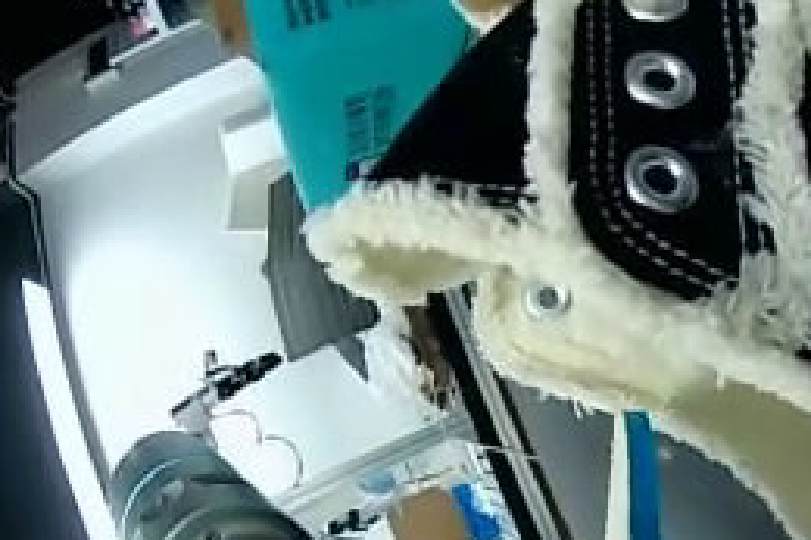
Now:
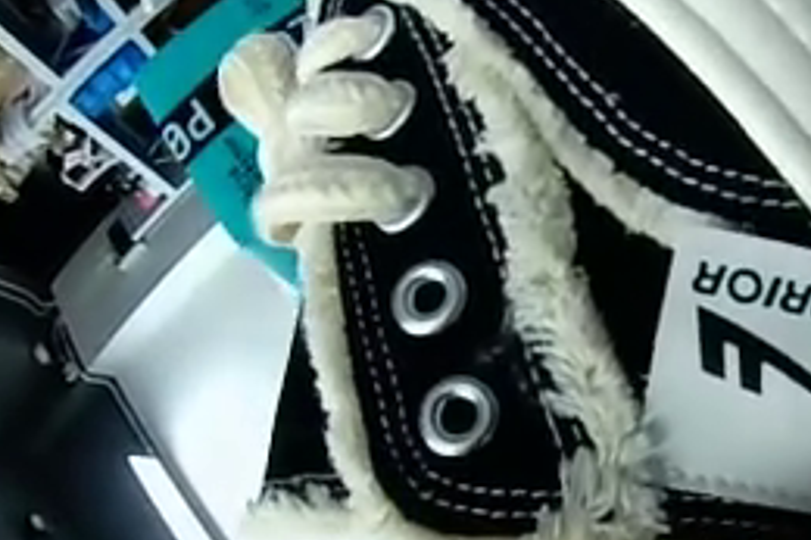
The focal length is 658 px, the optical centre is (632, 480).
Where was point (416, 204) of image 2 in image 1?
[666, 10]
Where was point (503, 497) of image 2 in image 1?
[684, 260]
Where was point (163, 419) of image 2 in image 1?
[67, 255]
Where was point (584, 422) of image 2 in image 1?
[773, 231]
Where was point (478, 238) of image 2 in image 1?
[718, 58]
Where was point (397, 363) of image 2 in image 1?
[617, 114]
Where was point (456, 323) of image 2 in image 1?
[680, 109]
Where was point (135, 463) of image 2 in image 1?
[27, 289]
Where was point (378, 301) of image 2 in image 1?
[612, 61]
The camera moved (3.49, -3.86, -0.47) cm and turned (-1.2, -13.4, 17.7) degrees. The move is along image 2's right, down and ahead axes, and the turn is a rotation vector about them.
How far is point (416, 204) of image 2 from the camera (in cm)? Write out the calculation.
Match in image 1: (666, 10)
Lens distortion: too large to triangulate
Depth ≈ 9.0 cm
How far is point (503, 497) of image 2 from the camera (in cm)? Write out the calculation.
Match in image 1: (684, 260)
Lens distortion: too large to triangulate
Depth ≈ 8.9 cm
